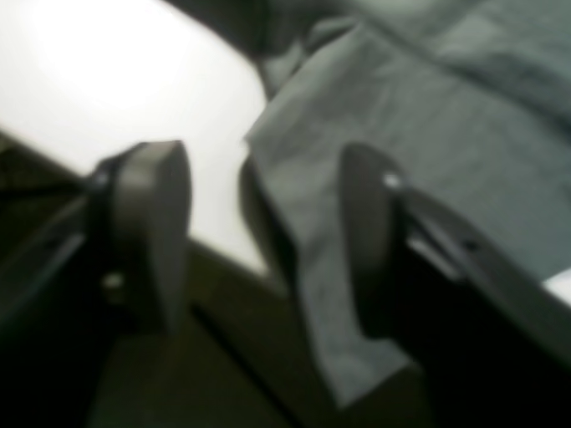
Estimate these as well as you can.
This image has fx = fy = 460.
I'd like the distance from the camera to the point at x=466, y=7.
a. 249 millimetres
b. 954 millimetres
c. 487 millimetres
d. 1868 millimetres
a. 249 millimetres
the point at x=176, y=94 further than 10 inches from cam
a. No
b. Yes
a. No
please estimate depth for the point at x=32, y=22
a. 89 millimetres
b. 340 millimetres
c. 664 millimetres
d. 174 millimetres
d. 174 millimetres
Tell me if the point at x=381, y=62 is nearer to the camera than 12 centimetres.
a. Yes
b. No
b. No
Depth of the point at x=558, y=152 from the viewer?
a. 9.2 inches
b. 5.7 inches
a. 9.2 inches
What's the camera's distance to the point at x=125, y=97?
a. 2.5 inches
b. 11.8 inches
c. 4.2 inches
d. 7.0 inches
d. 7.0 inches
